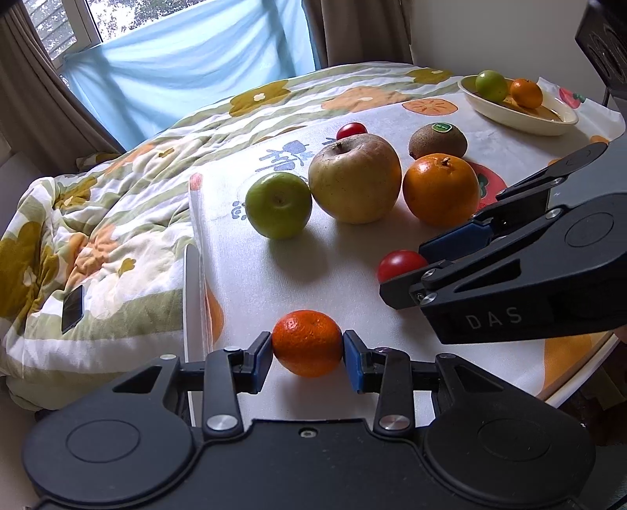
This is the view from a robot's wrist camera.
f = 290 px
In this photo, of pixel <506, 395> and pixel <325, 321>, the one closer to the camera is pixel <506, 395>.
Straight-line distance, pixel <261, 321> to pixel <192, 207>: 155 mm.
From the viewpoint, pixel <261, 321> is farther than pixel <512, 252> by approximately 109 mm.
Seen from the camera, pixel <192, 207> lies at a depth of 275 mm.
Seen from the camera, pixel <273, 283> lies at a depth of 208 mm.
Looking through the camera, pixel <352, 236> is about 219 mm away.
